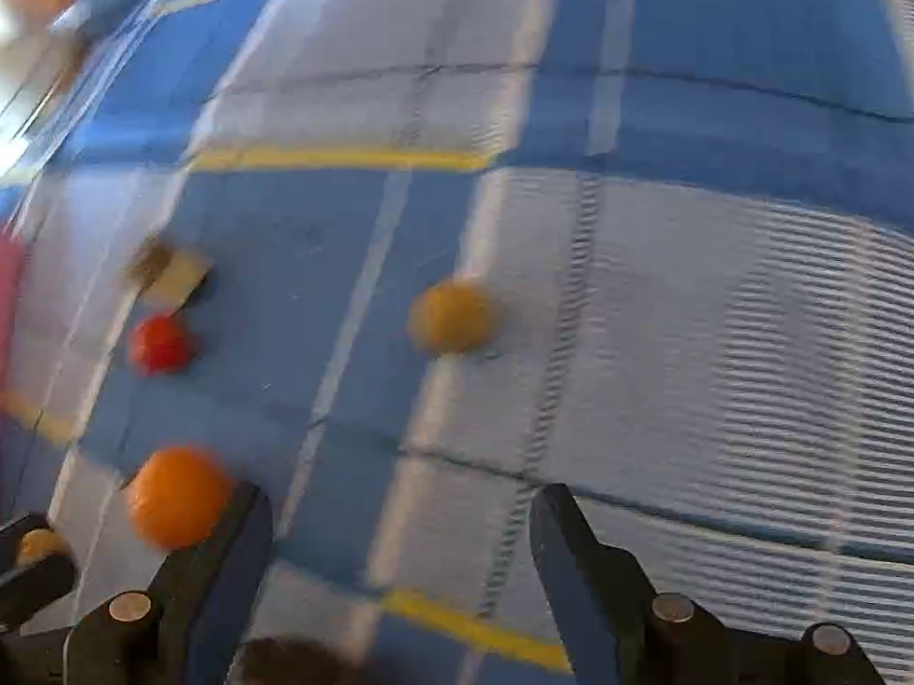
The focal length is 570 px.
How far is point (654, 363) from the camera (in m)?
0.16
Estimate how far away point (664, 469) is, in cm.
14.6
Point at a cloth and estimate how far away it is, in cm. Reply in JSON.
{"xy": [792, 176], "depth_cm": 15.3}
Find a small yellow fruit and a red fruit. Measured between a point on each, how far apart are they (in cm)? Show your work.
Small yellow fruit: at (456, 315), depth ≈ 17.1 cm
Red fruit: at (160, 344), depth ≈ 21.8 cm
Offset across the image ≈ 11.4 cm
Depth offset = 21.8 - 17.1 = 4.7 cm
Distance = sqrt(offset across the image^2 + depth offset^2) = sqrt(11.4^2 + 4.7^2) = 12.3 cm
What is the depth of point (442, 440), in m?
0.18
